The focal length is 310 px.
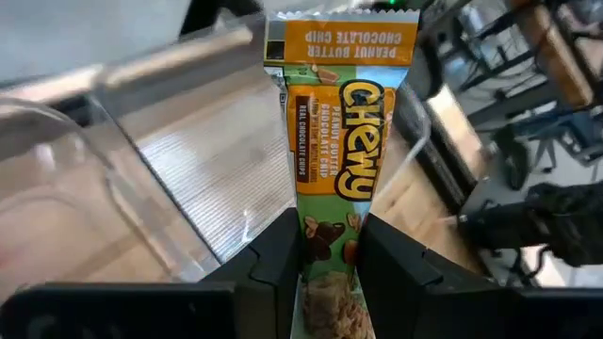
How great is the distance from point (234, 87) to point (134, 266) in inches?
7.40

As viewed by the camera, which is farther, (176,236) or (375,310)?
(176,236)

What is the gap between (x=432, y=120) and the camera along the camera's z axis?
1.503ft

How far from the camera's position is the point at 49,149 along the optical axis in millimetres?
219

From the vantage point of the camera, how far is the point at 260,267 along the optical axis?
0.06 m

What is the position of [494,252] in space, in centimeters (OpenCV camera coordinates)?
(28.1, 11.9, 44.7)

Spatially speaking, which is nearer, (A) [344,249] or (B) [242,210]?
(A) [344,249]

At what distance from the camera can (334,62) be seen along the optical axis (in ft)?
0.25

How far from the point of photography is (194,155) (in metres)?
0.27

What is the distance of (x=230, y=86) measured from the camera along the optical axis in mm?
310

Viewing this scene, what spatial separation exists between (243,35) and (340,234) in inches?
11.99

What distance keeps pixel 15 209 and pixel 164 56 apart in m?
0.16

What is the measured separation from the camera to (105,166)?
0.771ft

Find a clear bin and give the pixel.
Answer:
[188, 169]

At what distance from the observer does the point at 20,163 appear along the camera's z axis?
20.9cm

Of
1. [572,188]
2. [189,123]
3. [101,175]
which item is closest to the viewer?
[101,175]

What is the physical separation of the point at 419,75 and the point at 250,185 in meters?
0.22

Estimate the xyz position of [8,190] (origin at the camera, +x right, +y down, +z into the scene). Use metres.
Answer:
(-0.197, 0.012, 0.201)
